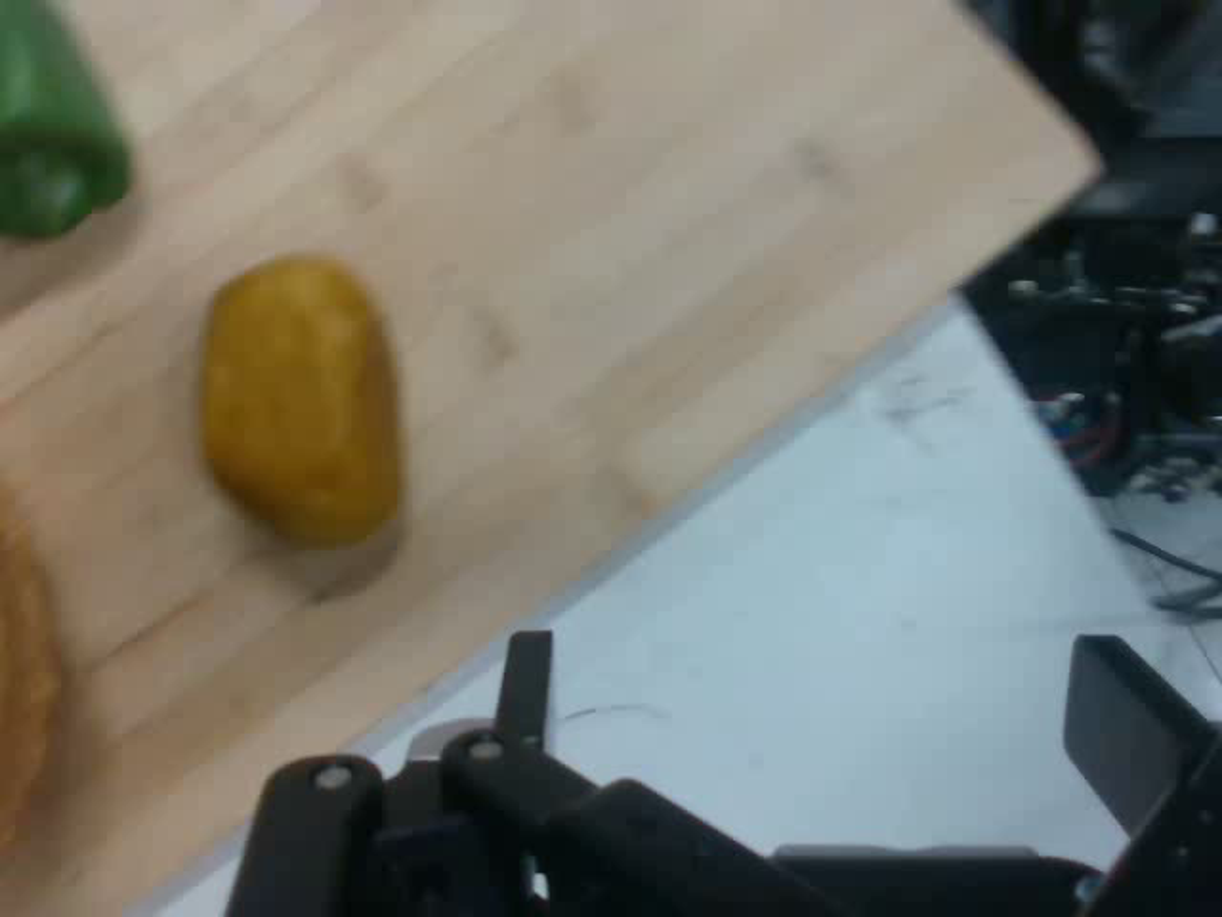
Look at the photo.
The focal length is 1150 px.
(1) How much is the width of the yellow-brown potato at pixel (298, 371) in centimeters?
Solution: Maybe 5.7 centimetres.
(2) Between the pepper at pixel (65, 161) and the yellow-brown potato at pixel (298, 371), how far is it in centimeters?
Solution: The distance is about 11.1 centimetres.
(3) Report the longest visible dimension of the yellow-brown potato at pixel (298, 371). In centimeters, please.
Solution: It comes to about 8.7 centimetres.
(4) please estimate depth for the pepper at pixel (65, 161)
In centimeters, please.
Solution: It's roughly 37.0 centimetres from the lens.
